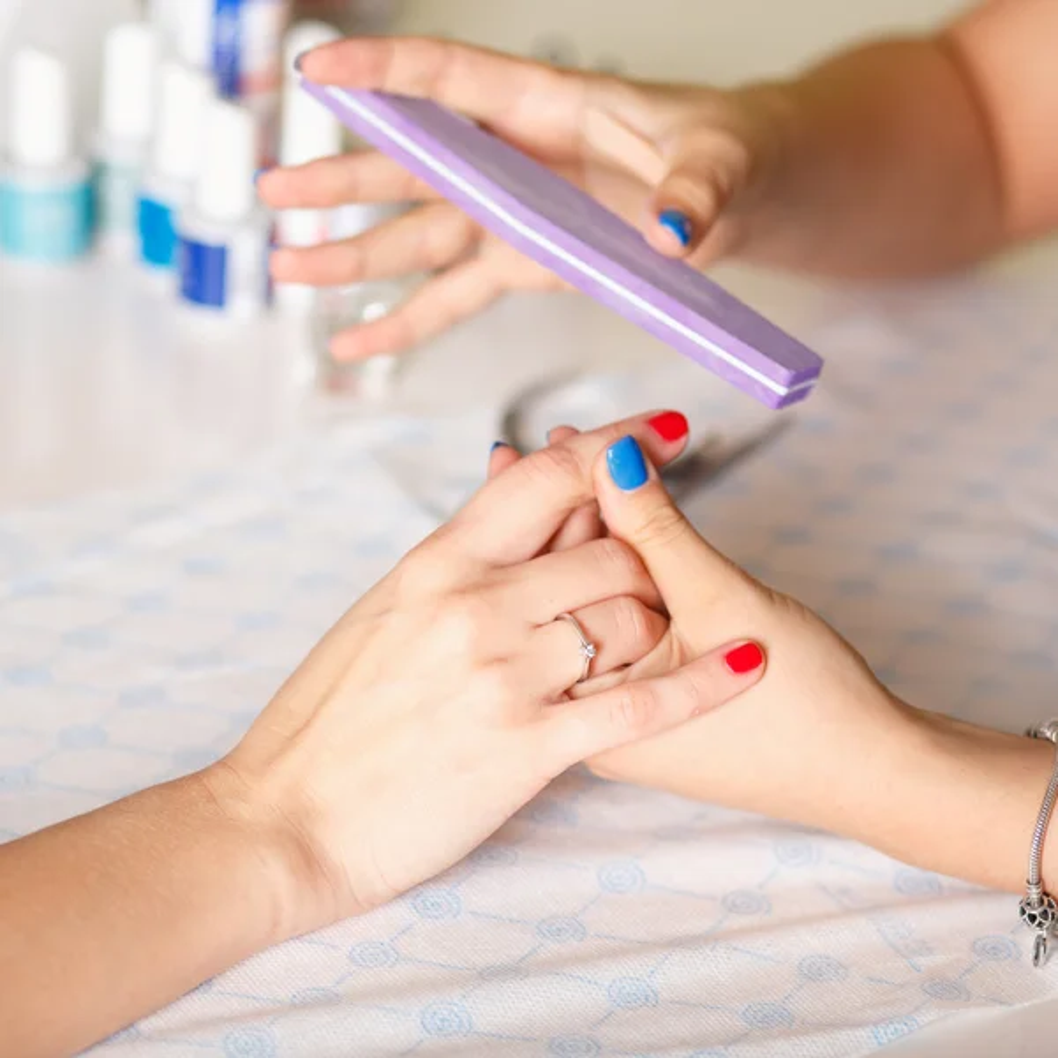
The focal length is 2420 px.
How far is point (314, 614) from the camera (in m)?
0.728
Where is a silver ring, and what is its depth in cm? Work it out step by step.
Pixel: (584, 644)
Edges: (570, 614), (589, 670)
Span in the image = √((589 - 570)² + (670 - 614)²) = 59 px
True span ≈ 1.6 cm
Distance = focal length · true span / span in the image = 2420 · 1.6 / 59 = 65.6 cm
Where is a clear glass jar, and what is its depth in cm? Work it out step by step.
Pixel: (350, 316)
Edges: (351, 395), (362, 283)
Span in the image = √((362 - 351)² + (395 - 283)²) = 113 px
True span ≈ 4.1 cm
Distance = focal length · true span / span in the image = 2420 · 4.1 / 113 = 87.8 cm
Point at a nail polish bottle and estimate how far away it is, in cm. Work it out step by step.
Pixel: (300, 152)
Edges: (300, 314), (307, 22)
Span in the image = √((307 - 300)² + (314 - 22)²) = 292 px
True span ≈ 10.8 cm
Distance = focal length · true span / span in the image = 2420 · 10.8 / 292 = 89.5 cm
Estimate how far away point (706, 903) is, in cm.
63.6
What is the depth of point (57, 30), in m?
0.931
